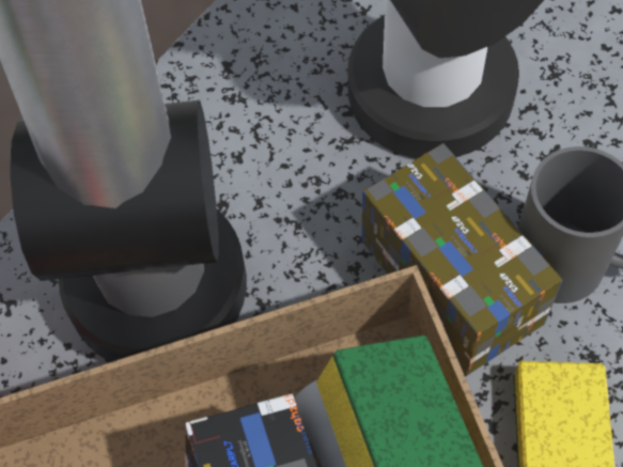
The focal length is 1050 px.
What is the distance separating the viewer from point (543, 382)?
2.290 feet

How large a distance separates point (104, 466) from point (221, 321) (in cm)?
12.4

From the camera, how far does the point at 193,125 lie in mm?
604

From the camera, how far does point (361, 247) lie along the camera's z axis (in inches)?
30.65

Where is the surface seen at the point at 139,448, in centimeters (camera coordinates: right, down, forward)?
(-11.6, 14.5, 71.0)

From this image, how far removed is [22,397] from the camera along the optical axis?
65.4cm

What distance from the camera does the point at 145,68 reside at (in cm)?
54.3

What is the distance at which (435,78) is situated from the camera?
0.761 m

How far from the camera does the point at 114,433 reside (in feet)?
2.347

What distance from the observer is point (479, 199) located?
0.708 metres

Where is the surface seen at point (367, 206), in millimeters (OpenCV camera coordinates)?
(38, -18, 724)

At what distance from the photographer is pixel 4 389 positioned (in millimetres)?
736

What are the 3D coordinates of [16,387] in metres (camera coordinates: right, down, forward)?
(-0.207, 0.108, 0.736)
